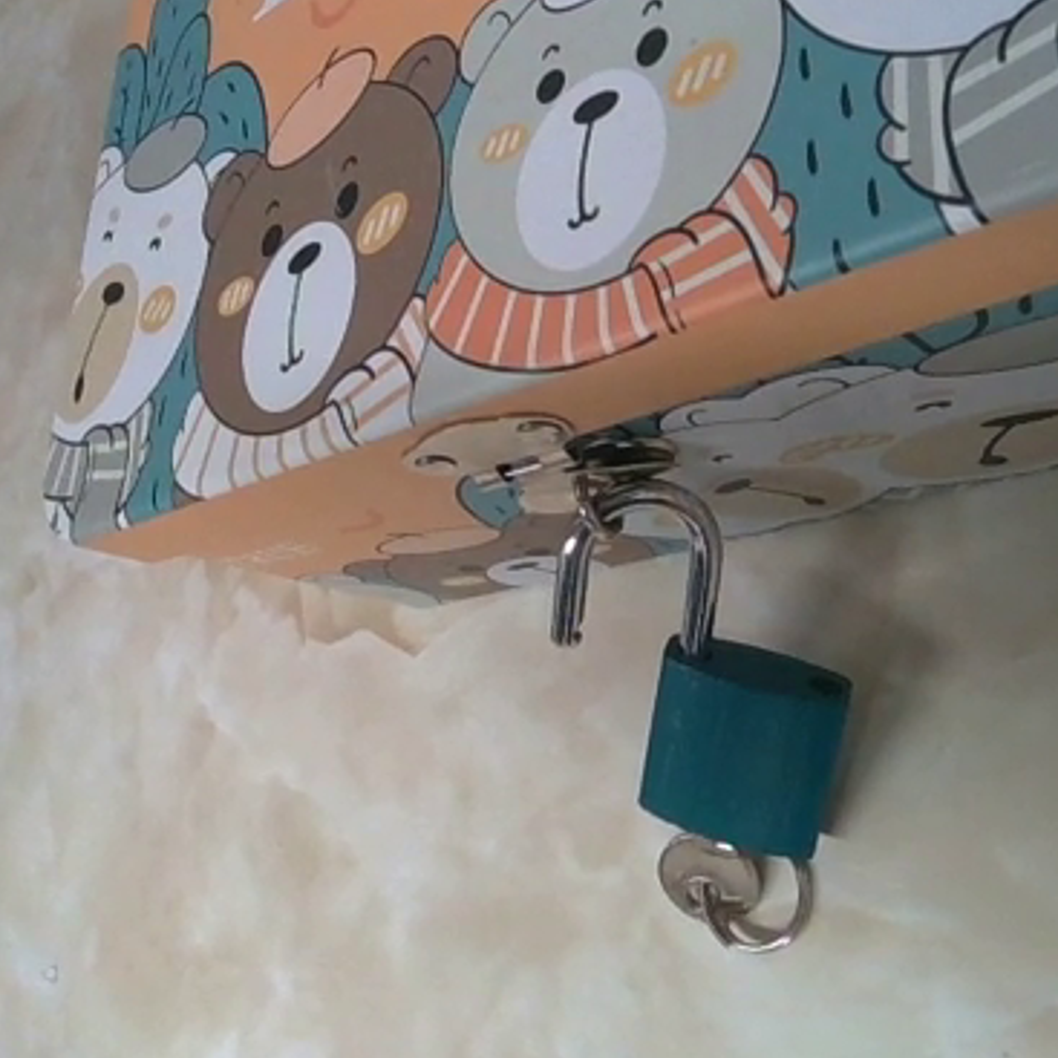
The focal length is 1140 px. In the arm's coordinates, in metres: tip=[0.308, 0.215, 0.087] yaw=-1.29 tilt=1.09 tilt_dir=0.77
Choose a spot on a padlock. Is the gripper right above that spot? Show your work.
Padlock: pixel (745, 739)
Where the gripper would land: (926, 850)
Offset right in the picture ≈ -0.014 m
Offset up in the picture ≈ 0.013 m
Picture right, in the arm's axes = (cos(yaw), sin(yaw)) = (cos(-1.29), sin(-1.29)) = (0.277, -0.961)
Picture up, in the arm's axes = (-sin(yaw), cos(yaw)) = (0.961, 0.277)
Move = offset right × picture right + offset up × picture up = -0.014 × (0.277, -0.961) + 0.013 × (0.961, 0.277) = (0.009, 0.017) m
Goal = tip + move = (0.308, 0.215) + (0.009, 0.017) = (0.317, 0.232) m
Length of the move = √(0.009² + 0.017²) = 0.019 m
Lined up (within 0.02 m)? 0.019 < 0.02, so yes
